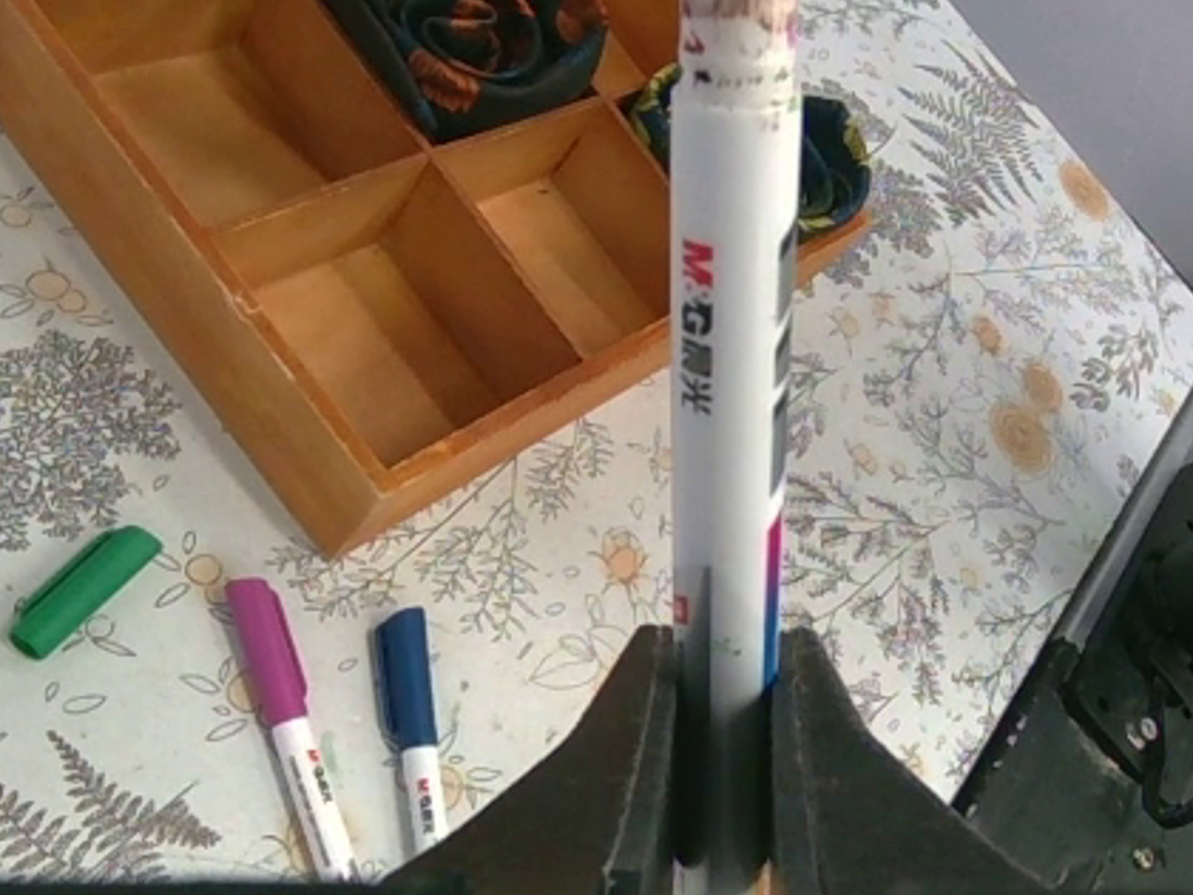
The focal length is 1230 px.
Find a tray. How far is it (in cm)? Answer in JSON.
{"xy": [393, 291], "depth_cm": 41.5}
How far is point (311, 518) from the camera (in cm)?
35.9
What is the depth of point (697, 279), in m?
0.096
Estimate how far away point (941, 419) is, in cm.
55.8
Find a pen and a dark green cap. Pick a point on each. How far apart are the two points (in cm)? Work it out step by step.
Pen: at (276, 677), depth ≈ 33.1 cm
Dark green cap: at (126, 546), depth ≈ 32.4 cm
Gap across the image ≈ 5.2 cm
Depth gap = 33.1 - 32.4 = 0.7 cm
Distance = sqrt(gap across the image^2 + depth gap^2) = sqrt(5.2^2 + 0.7^2) = 5.2 cm
